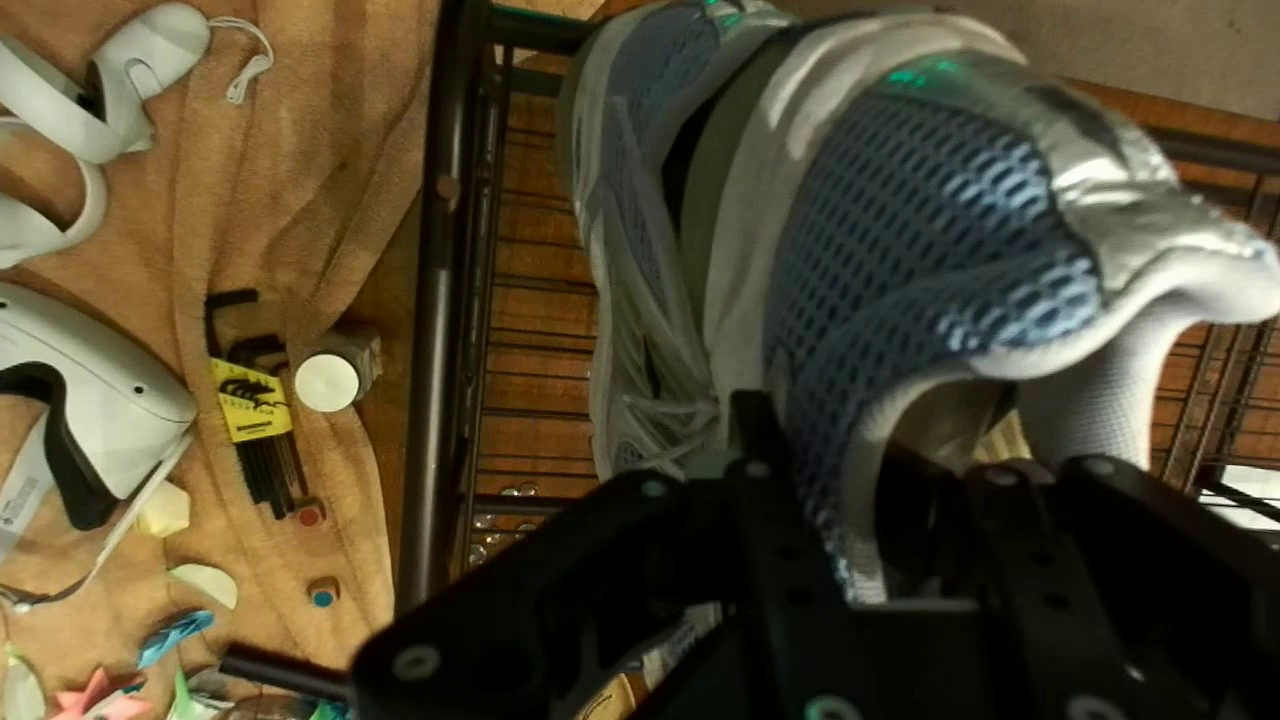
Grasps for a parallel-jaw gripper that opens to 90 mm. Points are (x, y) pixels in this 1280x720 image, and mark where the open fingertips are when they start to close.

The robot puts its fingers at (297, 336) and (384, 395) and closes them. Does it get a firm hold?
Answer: Yes

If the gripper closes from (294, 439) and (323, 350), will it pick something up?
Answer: No

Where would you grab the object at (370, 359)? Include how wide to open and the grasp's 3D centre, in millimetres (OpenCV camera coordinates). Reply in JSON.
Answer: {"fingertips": [[300, 321], [356, 421]], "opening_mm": 84, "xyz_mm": [-232, 7, 539]}

